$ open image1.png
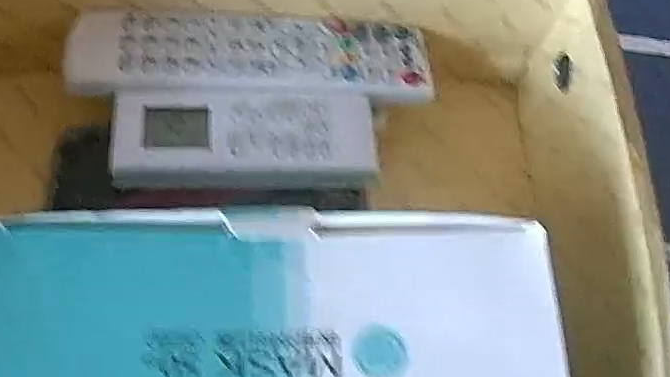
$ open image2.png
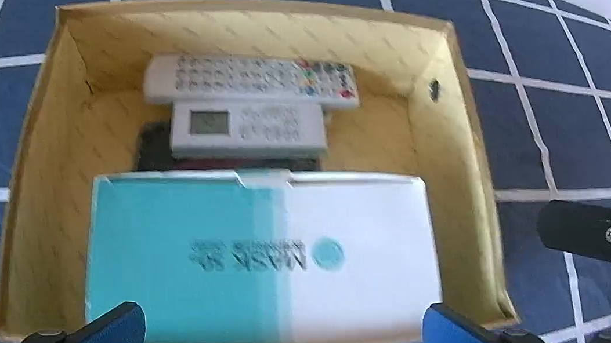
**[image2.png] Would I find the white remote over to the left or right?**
left

